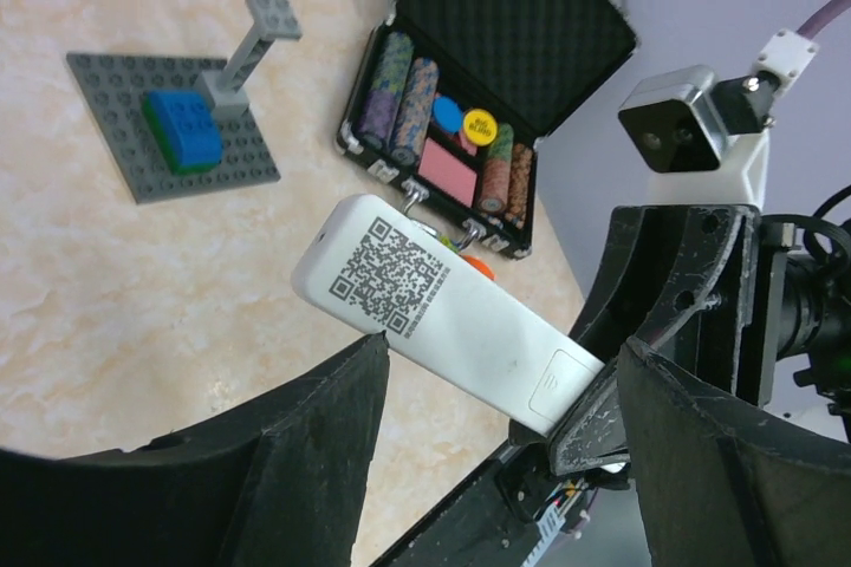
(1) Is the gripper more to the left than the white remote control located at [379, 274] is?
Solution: no
